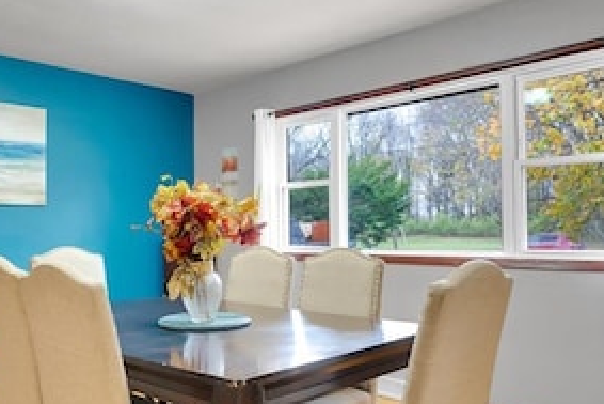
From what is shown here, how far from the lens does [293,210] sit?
4.54 metres

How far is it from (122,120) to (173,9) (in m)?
1.64

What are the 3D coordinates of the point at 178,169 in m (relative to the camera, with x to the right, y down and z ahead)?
(-1.14, -0.29, 5.02)

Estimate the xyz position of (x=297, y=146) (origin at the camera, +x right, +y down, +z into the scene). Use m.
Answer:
(-0.07, -0.43, 4.52)

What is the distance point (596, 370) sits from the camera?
120 inches

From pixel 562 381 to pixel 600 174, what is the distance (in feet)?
3.53

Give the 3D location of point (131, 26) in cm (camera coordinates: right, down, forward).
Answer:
(-106, -106, 337)

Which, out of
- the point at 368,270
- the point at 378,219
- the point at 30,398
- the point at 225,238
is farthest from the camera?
the point at 378,219

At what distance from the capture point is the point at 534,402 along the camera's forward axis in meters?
3.22

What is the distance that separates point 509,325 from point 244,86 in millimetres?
2729

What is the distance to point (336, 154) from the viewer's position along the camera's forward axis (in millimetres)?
4211

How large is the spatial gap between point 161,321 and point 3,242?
91.8 inches

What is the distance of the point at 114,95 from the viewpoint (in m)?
4.49

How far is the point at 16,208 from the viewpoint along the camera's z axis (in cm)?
378

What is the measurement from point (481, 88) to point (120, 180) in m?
2.72

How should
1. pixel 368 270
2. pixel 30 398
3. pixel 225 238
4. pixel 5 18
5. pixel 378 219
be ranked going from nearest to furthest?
pixel 30 398 < pixel 225 238 < pixel 368 270 < pixel 5 18 < pixel 378 219

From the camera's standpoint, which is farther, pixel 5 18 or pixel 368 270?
pixel 5 18

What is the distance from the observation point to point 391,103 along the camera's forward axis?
392 cm

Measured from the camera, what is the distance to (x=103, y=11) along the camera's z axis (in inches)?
122

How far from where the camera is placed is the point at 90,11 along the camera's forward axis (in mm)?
3086

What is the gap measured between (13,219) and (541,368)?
3426mm

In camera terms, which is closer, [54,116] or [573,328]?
[573,328]

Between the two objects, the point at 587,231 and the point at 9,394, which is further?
the point at 587,231
